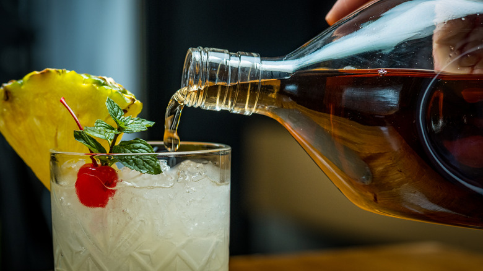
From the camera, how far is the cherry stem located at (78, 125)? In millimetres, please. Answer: About 345 mm.
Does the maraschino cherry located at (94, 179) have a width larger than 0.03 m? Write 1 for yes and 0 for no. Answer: 0
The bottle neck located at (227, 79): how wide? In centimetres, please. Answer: About 3.0 cm.
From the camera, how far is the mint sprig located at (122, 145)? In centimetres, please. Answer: About 33.5 cm.
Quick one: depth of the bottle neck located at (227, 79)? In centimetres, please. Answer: About 35.9 cm.
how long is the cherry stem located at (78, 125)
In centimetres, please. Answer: About 3.6 cm.
